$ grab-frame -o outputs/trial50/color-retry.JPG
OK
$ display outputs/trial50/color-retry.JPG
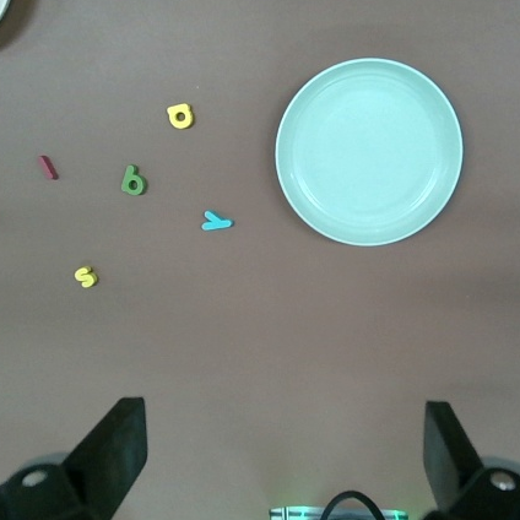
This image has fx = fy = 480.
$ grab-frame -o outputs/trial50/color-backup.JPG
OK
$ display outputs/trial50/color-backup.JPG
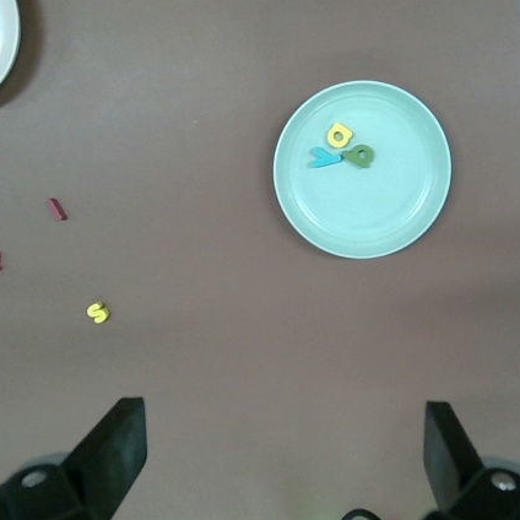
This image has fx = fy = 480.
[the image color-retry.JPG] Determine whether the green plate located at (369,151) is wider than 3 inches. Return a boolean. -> true
